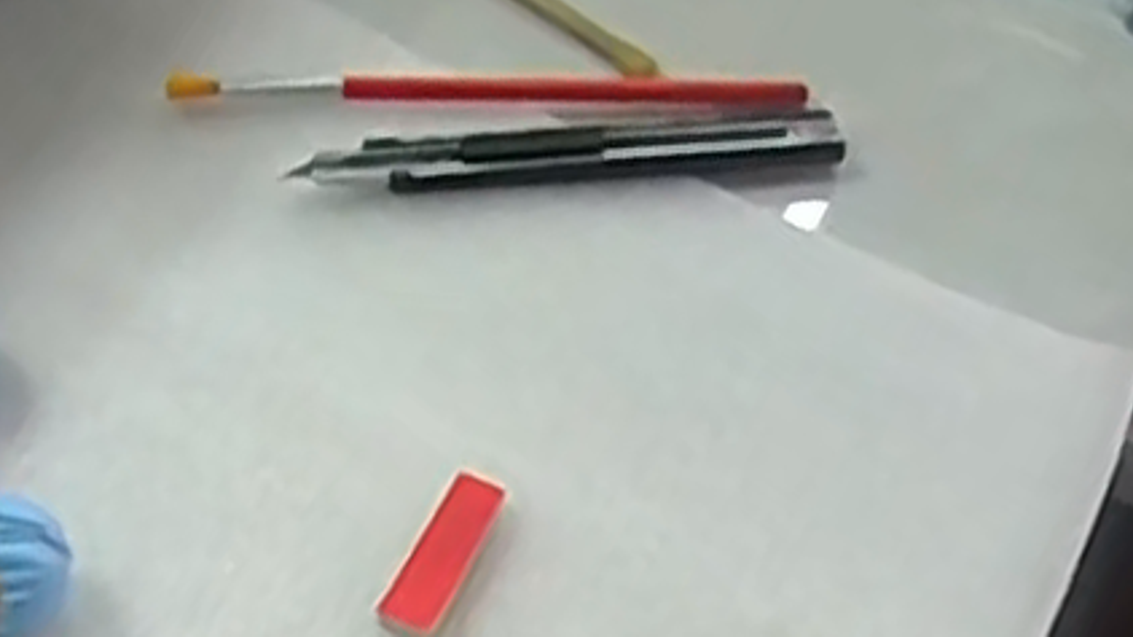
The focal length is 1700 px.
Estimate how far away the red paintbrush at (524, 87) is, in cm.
44.2
